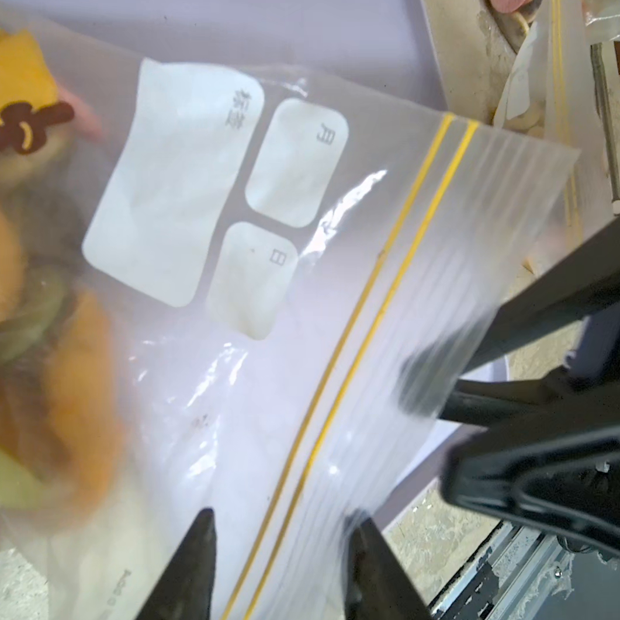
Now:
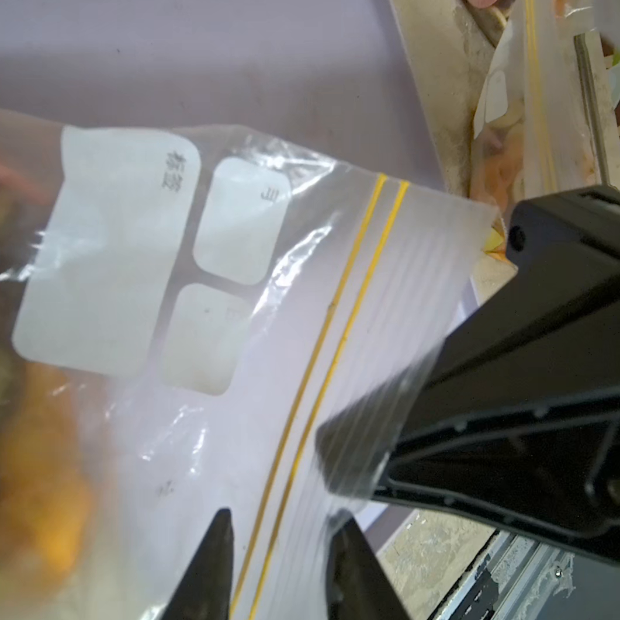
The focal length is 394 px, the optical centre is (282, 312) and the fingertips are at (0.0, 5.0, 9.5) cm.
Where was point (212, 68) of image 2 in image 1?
[251, 42]
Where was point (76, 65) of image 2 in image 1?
[127, 28]
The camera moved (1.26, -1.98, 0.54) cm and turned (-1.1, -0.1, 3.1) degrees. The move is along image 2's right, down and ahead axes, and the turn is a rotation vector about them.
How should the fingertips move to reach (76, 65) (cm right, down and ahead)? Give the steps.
Match in image 1: (127, 28)
Lens distortion: small, but non-square pixels can throw off triangulation
Estimated depth ≈ 16.6 cm
Right of the camera ≈ -8.7 cm
Down from the camera ≈ -9.7 cm
Offset = (right, down, depth) − fingertips = (-8.7, -9.7, 16.6) − (0.0, 5.0, 9.5) = (-8.7, -14.7, 7.1) cm
Between the fingers? no
